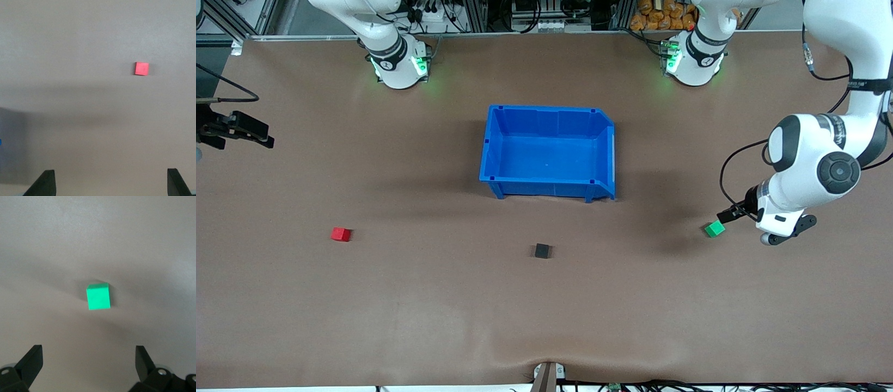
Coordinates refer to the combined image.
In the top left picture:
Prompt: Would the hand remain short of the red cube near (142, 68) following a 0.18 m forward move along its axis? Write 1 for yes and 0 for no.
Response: 1

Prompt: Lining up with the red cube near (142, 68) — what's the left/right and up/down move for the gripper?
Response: right 0.067 m / up 0.115 m

